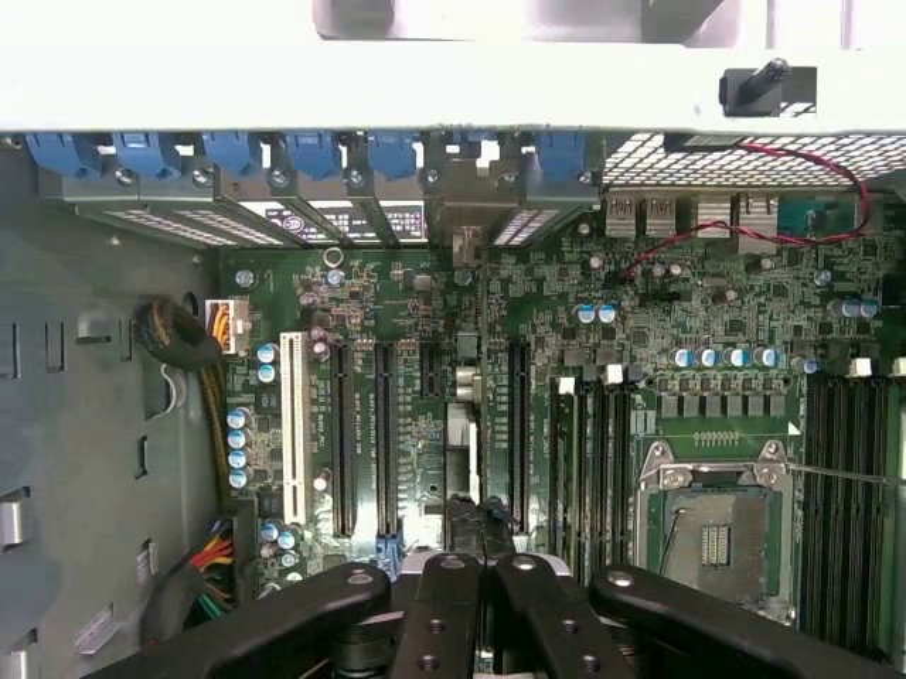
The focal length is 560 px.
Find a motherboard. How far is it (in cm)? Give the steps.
Location: (643, 409)
Edge pixels: (228, 438), (896, 426)
Span in pixels = √((896 − 228)² + (438 − 426)²) = 668 px
Actual span ≈ 31.4 cm
Depth = focal length × actual span ÷ span in pixels = 560 × 31.4 ÷ 668 = 26.3 cm
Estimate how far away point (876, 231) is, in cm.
25.7
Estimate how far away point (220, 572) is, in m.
0.233
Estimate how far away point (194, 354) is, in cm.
20.2
